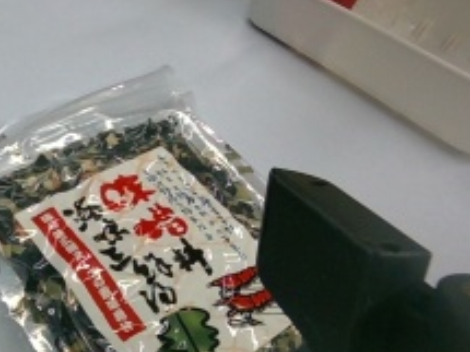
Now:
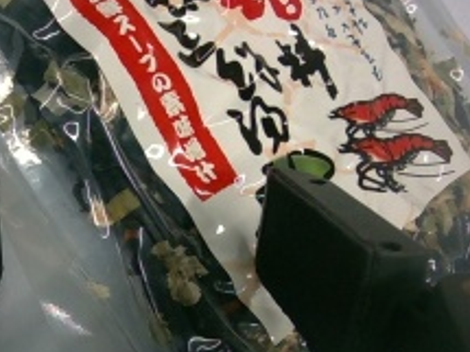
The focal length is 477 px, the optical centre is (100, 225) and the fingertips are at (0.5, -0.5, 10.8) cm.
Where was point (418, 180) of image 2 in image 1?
[275, 316]
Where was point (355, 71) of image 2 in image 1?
[225, 257]
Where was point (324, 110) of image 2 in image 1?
[203, 283]
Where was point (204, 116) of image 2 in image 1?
[125, 296]
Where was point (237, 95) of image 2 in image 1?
[145, 281]
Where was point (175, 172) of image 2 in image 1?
[109, 328]
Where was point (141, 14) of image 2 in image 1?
[88, 248]
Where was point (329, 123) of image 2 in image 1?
[206, 290]
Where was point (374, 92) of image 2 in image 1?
[241, 267]
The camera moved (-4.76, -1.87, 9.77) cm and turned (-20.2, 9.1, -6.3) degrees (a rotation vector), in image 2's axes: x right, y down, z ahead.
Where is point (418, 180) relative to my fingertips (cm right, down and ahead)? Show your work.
In image 1: (275, 316)
Lens distortion: small
With the camera's turn undone = (275, 316) rotated by (20.2, -9.1, 6.3) degrees = (190, 160)
Parallax in x = 190 - 418 = -228 px
Pixels from centre = 190 - 100 = 90 px
Depth = (focal length * move right - pixels from centre * move ahead) / parallax = (477 * (-4.76) - 90 * 9.77) / (-228) = (-2270.52 - 879.3) / (-228) = -3149.82 / (-228) = 13.8 cm
Right of the camera = (x - centre x) * depth / focal length = (418 - 100) * 13.8 / 477 = 9.2 cm
Down from the camera = (y - centre y) * depth / focal length = (180 - 225) * 13.8 / 477 = -1.3 cm
From the fingertips = (right, down, depth) - fingertips = (9.2, -1.3, 13.8) - (0.5, -0.5, 10.8) = (8.7, -0.8, 3.0) cm
Is that point where the fingertips would close? no
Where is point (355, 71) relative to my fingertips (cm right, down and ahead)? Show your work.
In image 1: (225, 257)
Lens distortion: small
With the camera's turn undone = (225, 257) rotated by (20.2, -9.1, 6.3) degrees = (154, 96)
Parallax in x = 154 - 355 = -201 px
Pixels from centre = 154 - 100 = 54 px
Depth = (focal length * move right - pixels from centre * move ahead) / parallax = (477 * (-4.76) - 54 * 9.77) / (-201) = (-2270.52 - 527.58) / (-201) = -2798.1 / (-201) = 13.9 cm
Right of the camera = (x - centre x) * depth / focal length = (355 - 100) * 13.9 / 477 = 7.4 cm
Down from the camera = (y - centre y) * depth / focal length = (71 - 225) * 13.9 / 477 = -4.5 cm
From the fingertips = (right, down, depth) - fingertips = (7.4, -4.5, 13.9) - (0.5, -0.5, 10.8) = (6.9, -4.0, 3.1) cm
Is that point where the fingertips would close? no
